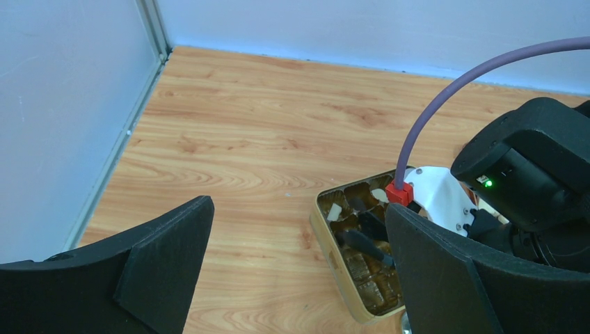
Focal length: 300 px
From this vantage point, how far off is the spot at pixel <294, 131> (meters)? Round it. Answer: About 0.57 meters
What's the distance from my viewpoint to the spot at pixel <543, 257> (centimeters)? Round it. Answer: About 20 centimeters
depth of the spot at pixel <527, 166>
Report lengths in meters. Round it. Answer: About 0.17 meters
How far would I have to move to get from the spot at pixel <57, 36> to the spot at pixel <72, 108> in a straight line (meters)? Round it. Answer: About 0.10 meters
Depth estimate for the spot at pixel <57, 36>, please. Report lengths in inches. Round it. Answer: About 16 inches
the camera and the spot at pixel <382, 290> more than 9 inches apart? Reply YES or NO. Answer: YES
